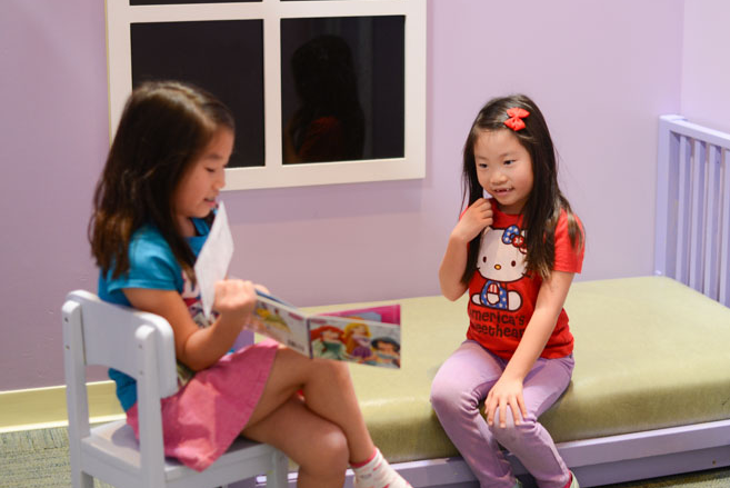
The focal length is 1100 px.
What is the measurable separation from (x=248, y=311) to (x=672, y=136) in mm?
1922

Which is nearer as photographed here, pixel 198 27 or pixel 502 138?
pixel 502 138

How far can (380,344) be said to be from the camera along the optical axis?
1677 millimetres

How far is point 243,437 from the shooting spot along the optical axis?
1.84 meters

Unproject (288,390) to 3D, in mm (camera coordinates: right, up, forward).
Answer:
(-127, -243, 1819)

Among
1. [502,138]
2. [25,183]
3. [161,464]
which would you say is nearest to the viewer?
[161,464]

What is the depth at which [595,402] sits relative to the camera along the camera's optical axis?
2.38 metres

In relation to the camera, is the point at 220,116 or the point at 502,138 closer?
the point at 220,116

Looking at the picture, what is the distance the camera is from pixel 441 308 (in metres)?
2.95

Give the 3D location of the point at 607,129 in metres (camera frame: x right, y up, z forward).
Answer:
(0.71, 0.34, 3.21)

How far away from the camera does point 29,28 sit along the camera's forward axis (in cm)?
271

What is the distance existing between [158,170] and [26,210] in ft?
3.80

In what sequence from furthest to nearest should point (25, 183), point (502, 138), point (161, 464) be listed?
point (25, 183) > point (502, 138) > point (161, 464)

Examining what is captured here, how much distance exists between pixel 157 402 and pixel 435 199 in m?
1.56

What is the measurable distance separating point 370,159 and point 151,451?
1.47 m

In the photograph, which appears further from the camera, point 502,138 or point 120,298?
point 502,138

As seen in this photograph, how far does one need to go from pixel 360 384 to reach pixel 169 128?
0.88m

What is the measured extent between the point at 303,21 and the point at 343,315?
1366mm

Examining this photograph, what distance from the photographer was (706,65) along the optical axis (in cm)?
314

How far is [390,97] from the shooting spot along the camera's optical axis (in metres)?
2.98

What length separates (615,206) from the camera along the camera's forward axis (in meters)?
3.28

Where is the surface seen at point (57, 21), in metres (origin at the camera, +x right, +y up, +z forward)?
(-0.76, 0.55, 2.72)

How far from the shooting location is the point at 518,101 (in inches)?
89.1
